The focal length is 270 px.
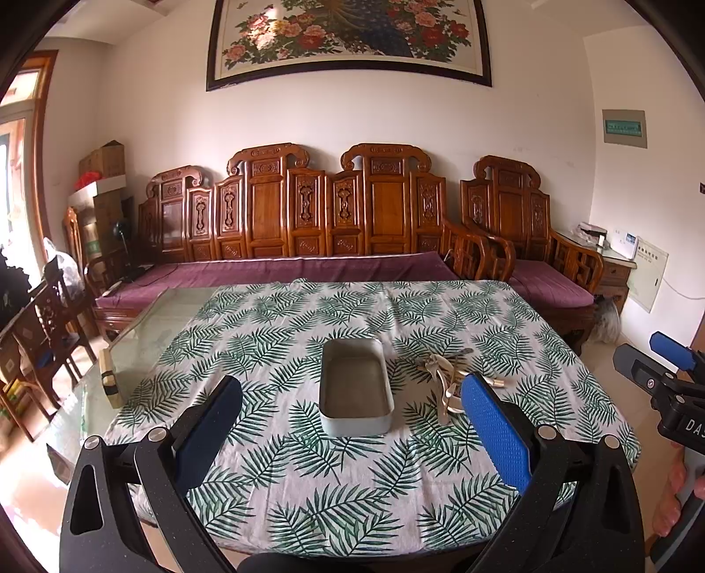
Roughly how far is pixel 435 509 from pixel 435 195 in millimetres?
1520

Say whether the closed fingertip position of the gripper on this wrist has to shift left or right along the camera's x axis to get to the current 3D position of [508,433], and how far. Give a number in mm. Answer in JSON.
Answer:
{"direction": "right", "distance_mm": 53}

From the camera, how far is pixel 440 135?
1.355 meters

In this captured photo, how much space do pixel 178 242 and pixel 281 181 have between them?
0.822 metres

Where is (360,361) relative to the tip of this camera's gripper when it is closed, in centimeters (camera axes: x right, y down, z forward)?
(1.8, 9.8, 45.0)

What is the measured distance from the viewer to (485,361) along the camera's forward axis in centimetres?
56.6

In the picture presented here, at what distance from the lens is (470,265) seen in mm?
1129

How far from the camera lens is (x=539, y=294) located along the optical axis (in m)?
1.039

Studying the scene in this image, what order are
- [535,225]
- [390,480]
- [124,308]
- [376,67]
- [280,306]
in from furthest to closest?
[535,225] → [376,67] → [124,308] → [280,306] → [390,480]

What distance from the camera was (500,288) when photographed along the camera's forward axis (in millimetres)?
889

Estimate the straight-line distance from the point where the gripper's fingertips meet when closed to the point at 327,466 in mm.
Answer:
321

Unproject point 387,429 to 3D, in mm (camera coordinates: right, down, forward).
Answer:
(58, 214, 412)

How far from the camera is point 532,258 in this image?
1505mm

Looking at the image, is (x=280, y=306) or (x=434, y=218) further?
(x=434, y=218)

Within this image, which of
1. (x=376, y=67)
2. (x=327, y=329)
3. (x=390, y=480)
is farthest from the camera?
(x=376, y=67)

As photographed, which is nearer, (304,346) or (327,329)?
(304,346)

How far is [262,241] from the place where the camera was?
152.9 centimetres

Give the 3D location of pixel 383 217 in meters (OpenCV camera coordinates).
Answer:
(0.177, -0.468, 1.491)

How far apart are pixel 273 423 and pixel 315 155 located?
4.784ft

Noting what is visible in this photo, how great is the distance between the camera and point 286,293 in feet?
2.856

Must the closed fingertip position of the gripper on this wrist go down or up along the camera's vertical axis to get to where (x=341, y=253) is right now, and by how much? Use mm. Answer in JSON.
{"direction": "up", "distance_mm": 304}

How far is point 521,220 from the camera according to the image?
4.783 ft

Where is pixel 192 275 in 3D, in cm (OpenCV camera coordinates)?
(-89.5, -13.7, 132.9)

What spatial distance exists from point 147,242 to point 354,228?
4.893ft

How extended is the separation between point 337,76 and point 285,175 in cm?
71.0

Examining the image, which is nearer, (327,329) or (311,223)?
(327,329)

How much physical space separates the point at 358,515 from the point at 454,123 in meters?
1.825
